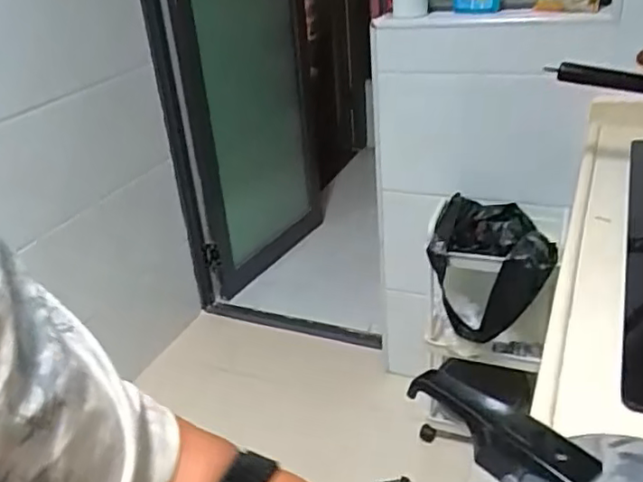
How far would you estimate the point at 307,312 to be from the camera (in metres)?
2.17

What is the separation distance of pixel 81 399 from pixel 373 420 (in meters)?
1.62

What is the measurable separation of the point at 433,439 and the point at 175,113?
1.22 meters

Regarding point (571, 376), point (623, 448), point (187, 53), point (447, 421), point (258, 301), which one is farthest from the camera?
point (258, 301)

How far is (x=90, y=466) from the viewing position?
0.24 meters

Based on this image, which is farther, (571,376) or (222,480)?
(571,376)

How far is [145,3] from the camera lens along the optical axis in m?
1.83

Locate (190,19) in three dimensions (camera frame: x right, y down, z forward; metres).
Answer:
(-0.374, -0.630, 1.743)

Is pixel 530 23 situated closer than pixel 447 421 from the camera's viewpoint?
Yes

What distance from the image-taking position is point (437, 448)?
165.3 cm

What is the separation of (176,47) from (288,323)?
1017 millimetres

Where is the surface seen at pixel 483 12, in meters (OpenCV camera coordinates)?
(0.358, -0.507, 1.393)

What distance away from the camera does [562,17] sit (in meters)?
1.37

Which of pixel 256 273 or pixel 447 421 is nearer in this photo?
pixel 447 421

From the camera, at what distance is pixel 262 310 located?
2.27 meters

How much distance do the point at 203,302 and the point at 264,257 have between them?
11.54 inches

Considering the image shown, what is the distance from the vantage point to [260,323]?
2207 millimetres

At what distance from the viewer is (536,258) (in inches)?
50.61

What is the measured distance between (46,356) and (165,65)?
172.7cm

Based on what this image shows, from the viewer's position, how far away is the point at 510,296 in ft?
4.45

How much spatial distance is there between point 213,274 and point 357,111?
1.00 m

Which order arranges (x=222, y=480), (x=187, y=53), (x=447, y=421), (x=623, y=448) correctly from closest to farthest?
(x=222, y=480)
(x=623, y=448)
(x=447, y=421)
(x=187, y=53)

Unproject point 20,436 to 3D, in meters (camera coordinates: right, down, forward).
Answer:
(-0.111, 0.072, 0.224)
